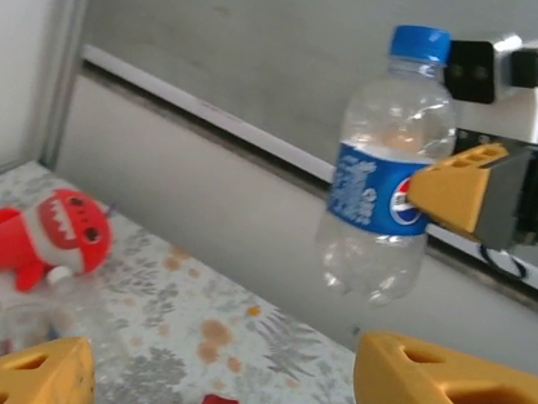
> What's the left-right, up-down, front-back correction to get the jaws on the blue cap at <423, 44>? A rough figure will do.
right: 11 cm, up: 2 cm, forward: 20 cm
> How far should the end effector advance along its axis to be level with the blue-labelled bottle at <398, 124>? A rough figure will do.
19 cm
> how far left or right do the fingers have to go to be in line with the blue-labelled bottle
A rough figure will do.
right: 9 cm
